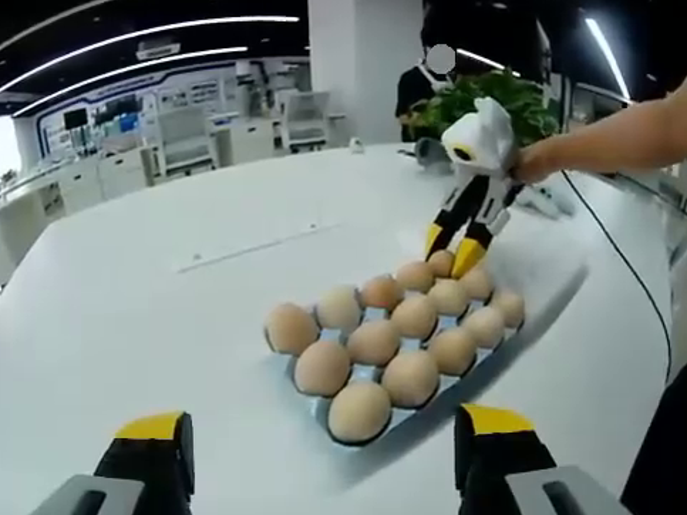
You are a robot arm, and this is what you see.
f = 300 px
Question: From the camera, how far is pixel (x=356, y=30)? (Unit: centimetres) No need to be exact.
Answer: 235 centimetres

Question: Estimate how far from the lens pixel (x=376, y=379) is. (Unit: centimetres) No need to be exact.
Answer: 21 centimetres

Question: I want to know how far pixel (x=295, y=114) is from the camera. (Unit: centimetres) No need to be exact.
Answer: 258 centimetres

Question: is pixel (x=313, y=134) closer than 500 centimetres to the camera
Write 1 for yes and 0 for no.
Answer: 1

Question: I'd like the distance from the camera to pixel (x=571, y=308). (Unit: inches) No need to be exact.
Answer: 13 inches

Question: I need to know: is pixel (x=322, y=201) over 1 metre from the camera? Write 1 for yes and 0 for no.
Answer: 0

